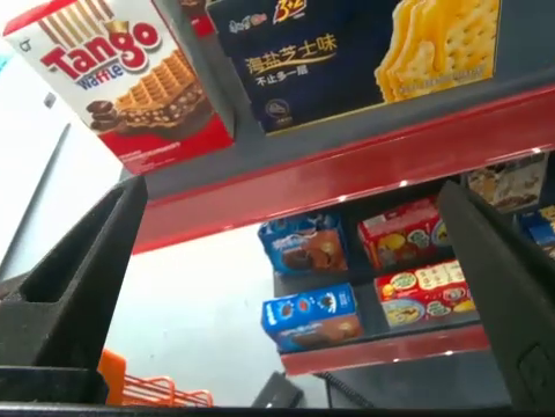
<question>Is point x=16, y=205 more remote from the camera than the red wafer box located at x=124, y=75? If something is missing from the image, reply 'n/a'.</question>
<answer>yes</answer>
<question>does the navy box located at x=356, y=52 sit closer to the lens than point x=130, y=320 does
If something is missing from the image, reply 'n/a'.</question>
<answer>yes</answer>
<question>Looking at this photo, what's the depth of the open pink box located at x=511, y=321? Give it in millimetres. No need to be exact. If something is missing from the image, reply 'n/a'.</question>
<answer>n/a</answer>
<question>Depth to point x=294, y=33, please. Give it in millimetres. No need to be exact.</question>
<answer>approximately 226 mm</answer>
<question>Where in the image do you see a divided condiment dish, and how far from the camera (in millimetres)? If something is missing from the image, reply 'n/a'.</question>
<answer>n/a</answer>
